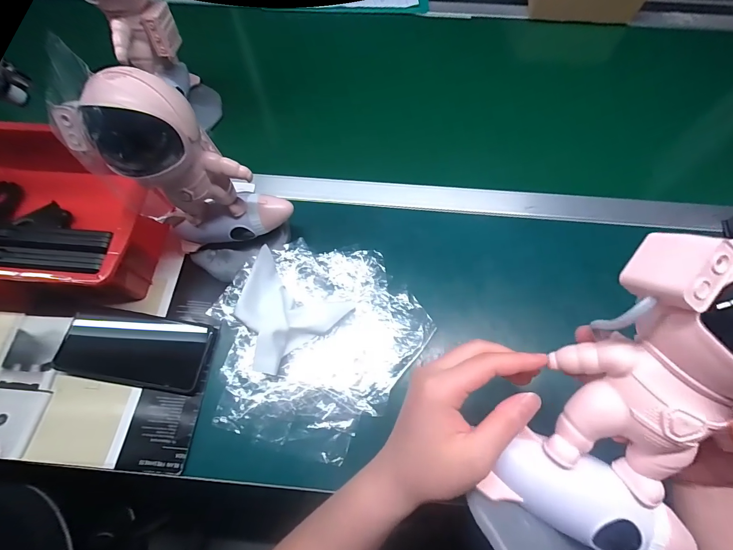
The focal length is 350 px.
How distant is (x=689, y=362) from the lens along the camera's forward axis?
189 millimetres

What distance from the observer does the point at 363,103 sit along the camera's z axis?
0.771 metres

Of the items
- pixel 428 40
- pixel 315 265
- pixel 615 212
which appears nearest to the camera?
pixel 315 265

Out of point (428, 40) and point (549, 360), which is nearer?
point (549, 360)

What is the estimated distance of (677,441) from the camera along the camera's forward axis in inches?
7.70

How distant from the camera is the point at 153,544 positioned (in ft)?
1.996

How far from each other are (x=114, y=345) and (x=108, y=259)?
16.3cm

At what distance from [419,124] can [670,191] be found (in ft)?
2.404

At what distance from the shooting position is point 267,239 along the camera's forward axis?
0.436 metres

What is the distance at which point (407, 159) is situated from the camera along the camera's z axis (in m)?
0.864

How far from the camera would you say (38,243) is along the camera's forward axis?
0.344 m

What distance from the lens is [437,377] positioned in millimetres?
230

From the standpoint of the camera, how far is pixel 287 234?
45.0 cm

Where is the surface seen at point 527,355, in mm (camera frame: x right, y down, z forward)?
(106, 53, 231)

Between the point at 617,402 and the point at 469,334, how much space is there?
20.9 cm

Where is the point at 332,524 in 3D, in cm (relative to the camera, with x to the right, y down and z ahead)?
(-2.6, 18.8, 26.5)

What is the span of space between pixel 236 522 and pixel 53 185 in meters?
0.750

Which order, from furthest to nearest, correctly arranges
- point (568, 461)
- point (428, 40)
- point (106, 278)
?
point (428, 40) > point (106, 278) > point (568, 461)

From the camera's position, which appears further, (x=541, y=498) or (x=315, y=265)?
(x=315, y=265)

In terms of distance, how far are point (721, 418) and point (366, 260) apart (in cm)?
33.4

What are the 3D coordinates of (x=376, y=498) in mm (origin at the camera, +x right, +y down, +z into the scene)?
(7, 154, 242)

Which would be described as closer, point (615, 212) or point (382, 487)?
point (382, 487)

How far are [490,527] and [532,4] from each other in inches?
30.67
